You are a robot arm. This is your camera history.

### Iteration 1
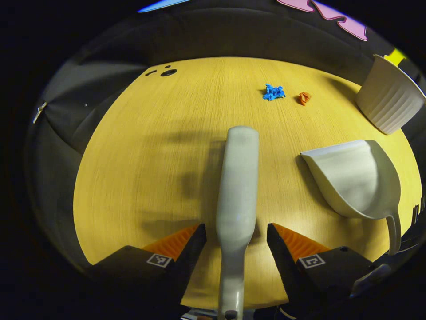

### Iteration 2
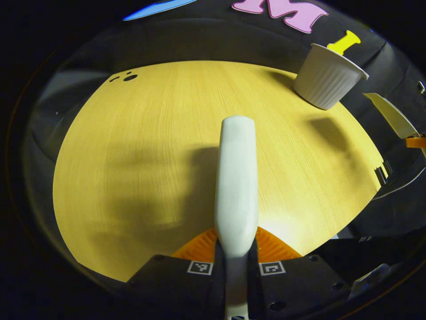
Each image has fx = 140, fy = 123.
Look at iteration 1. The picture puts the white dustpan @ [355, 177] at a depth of 15 cm.
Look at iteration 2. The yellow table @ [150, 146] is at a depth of 22 cm.
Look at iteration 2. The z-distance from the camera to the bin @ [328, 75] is 23 cm.
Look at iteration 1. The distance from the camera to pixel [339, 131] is 20 cm.
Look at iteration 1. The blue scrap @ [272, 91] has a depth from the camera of 24 cm.
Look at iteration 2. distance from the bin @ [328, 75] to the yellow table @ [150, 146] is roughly 49 cm
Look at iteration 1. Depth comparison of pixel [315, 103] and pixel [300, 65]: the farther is pixel [300, 65].
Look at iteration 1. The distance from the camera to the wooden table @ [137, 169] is 21 cm.
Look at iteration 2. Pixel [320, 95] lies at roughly 30 cm from the camera.
